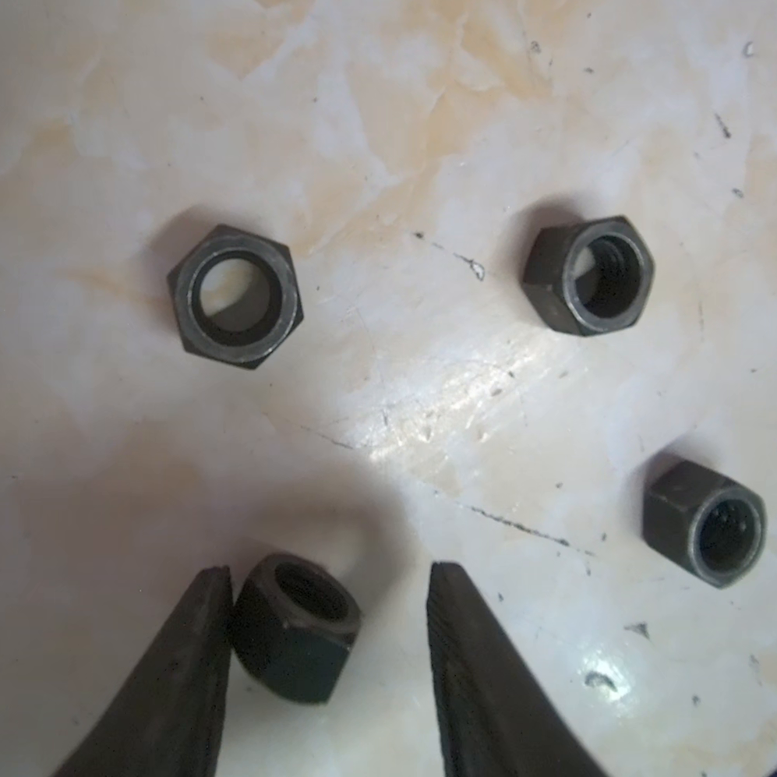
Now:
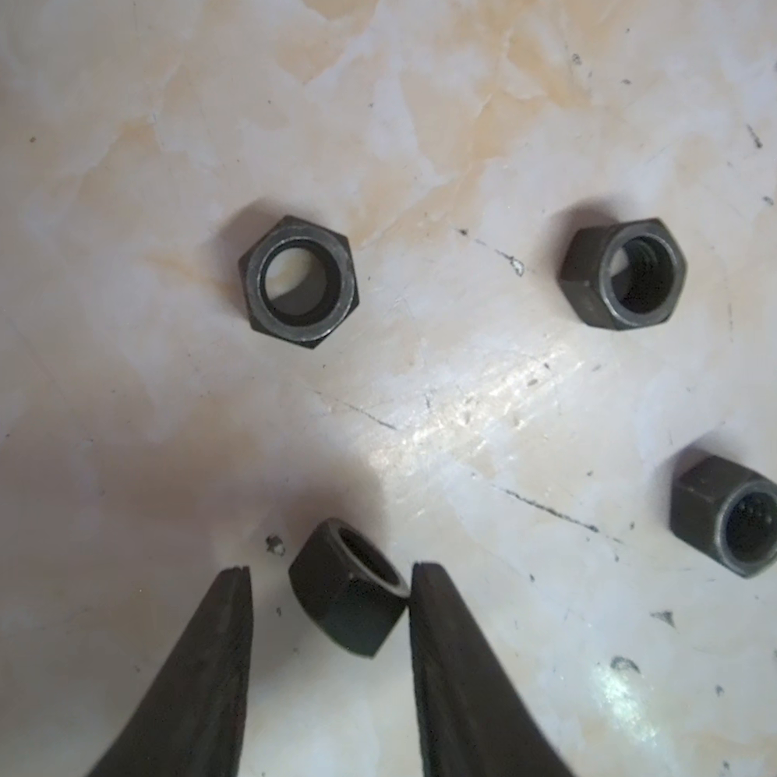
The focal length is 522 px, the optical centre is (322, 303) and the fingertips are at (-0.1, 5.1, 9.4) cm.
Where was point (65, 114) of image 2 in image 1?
out of view
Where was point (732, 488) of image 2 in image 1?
[705, 496]
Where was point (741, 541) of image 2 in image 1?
[715, 550]
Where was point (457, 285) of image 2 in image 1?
[414, 292]
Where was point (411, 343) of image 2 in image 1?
[365, 356]
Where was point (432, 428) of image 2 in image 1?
[391, 445]
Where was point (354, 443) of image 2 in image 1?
[306, 465]
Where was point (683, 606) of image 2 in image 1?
[657, 617]
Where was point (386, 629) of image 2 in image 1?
[337, 671]
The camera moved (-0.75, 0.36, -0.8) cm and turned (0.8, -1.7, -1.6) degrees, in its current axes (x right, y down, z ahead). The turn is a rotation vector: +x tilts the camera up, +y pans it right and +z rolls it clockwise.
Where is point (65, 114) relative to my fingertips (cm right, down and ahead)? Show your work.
Same point in image 1: out of view, so can't triangulate
Estimated depth ~ 9.7 cm
Right of the camera ~ -4.8 cm
Down from the camera ~ -3.3 cm
Offset = (right, down, depth) - fingertips = (-4.8, -3.3, 9.7) - (-0.1, 5.1, 9.4) = (-4.7, -8.4, 0.3) cm
Between the fingers? no
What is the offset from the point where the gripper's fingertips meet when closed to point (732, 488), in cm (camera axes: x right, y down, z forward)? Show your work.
Same point in image 1: (705, 496)
Lens distortion: small
Without the rotation = (705, 496) rotated by (-0.8, 1.7, 1.6) degrees = (726, 520)
Disparity in y = 520 - 488 = 32 px
Pixels from centre = 520 - 303 = 217 px
Depth = (focal length * move down - pixels from centre * move ahead) / disparity = (522 * 0.36 - 217 * (-0.8)) / 32 = (187.92 - (-173.6)) / 32 = 361.52 / 32 = 11.3 cm
Right of the camera ~ 8.9 cm
Down from the camera ~ 3.8 cm
Offset = (right, down, depth) - fingertips = (8.9, 3.8, 11.3) - (-0.1, 5.1, 9.4) = (9.0, -1.3, 1.9) cm
Between the fingers? no
